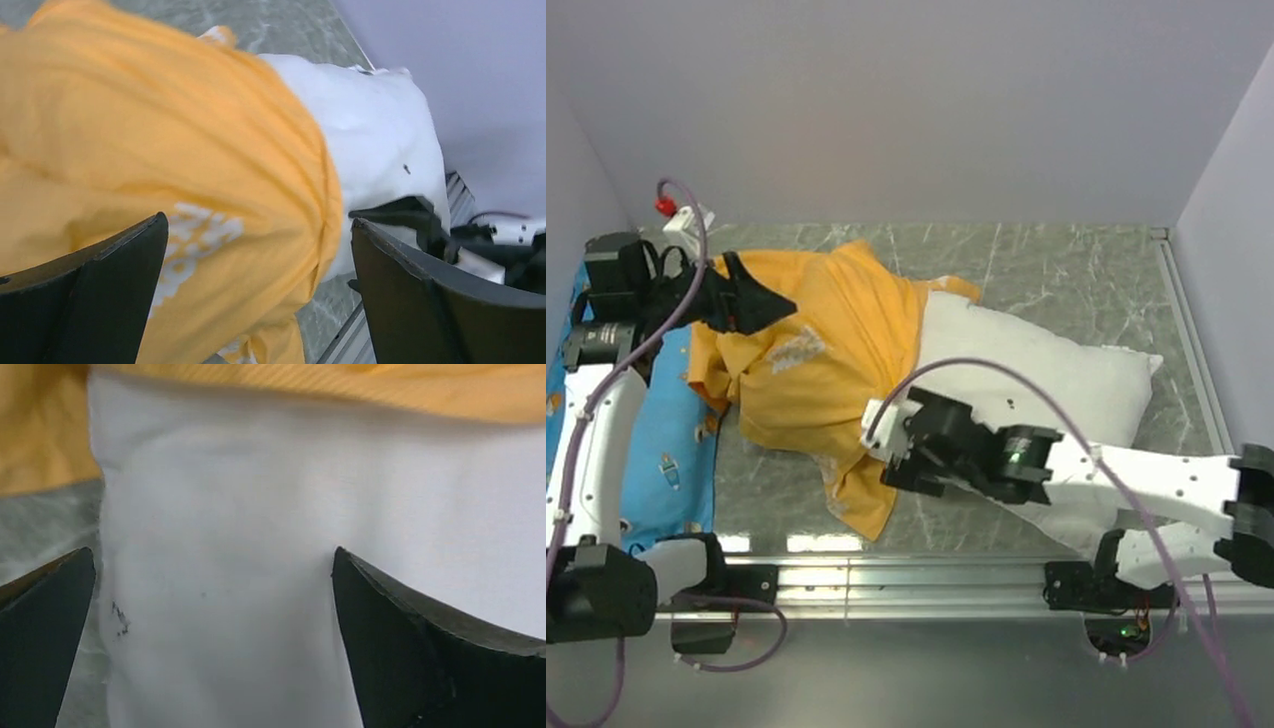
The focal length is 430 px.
The white pillow at (305, 575) — left of the gripper or not?
(a) No (b) Yes
a
what depth is the white pillow at (305, 575) at
(a) 0.166 meters (b) 0.076 meters (c) 0.363 meters
a
